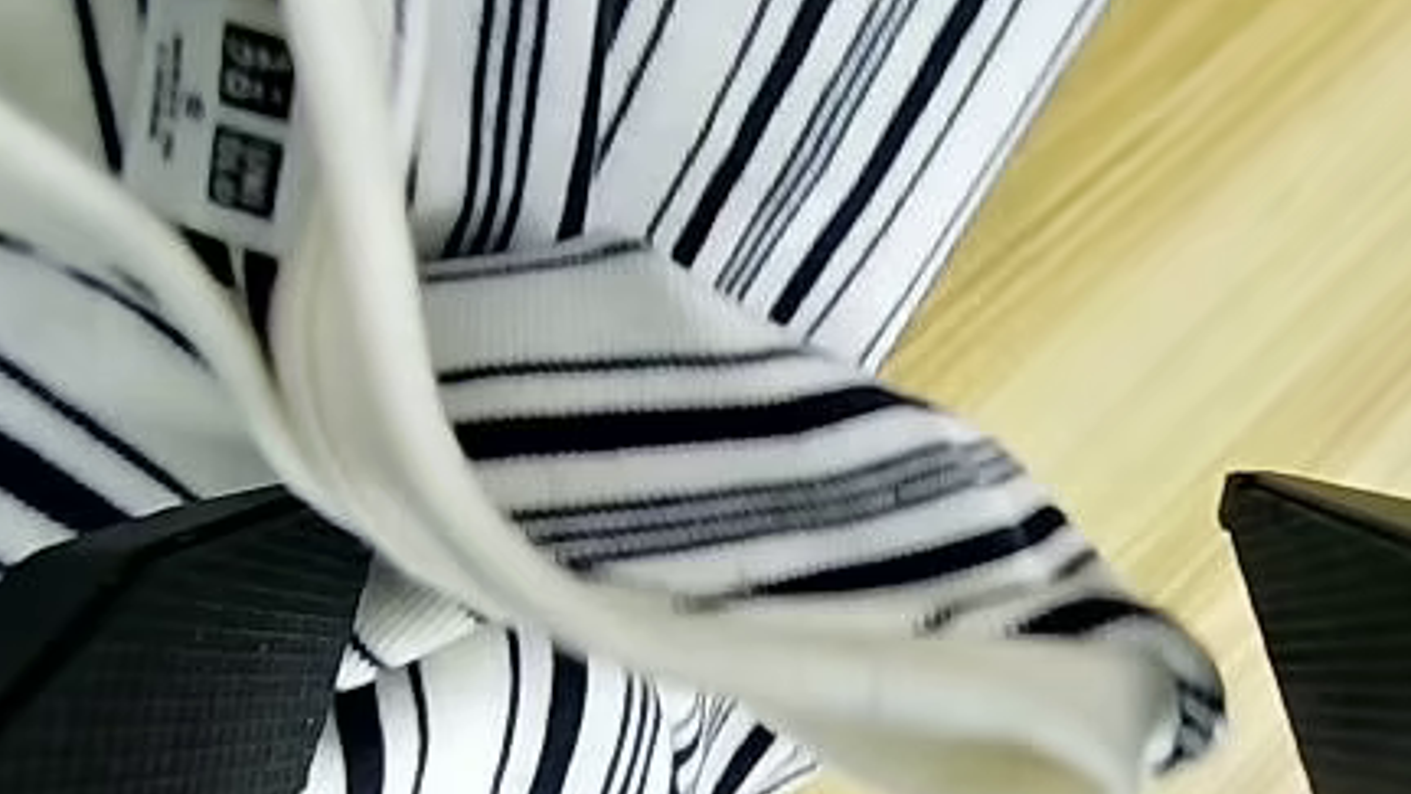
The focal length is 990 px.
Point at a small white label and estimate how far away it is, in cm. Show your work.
Pixel: (217, 165)
Endpoints: (205, 229), (242, 0)
Size in the image = √((242 − 205)² + (229 − 0)²) = 232 px
Actual size ≈ 1.8 cm
Distance = focal length × actual size ÷ size in the image = 990 × 1.8 ÷ 232 = 7.7 cm
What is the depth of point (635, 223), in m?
0.10
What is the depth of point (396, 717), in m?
0.12
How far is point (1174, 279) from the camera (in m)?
0.19
